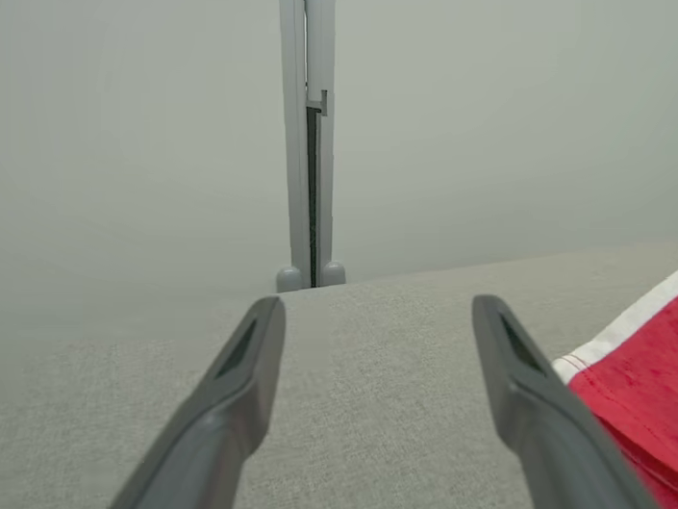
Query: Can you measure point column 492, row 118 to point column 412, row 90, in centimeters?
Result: About 14.8 centimeters.
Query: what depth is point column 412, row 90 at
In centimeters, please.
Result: About 68.7 centimeters.
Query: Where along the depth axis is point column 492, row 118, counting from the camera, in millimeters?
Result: About 737 millimeters.
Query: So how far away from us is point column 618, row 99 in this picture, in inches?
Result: About 30.7 inches.
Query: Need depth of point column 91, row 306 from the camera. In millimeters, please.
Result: About 680 millimeters.
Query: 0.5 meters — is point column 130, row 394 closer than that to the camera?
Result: Yes.
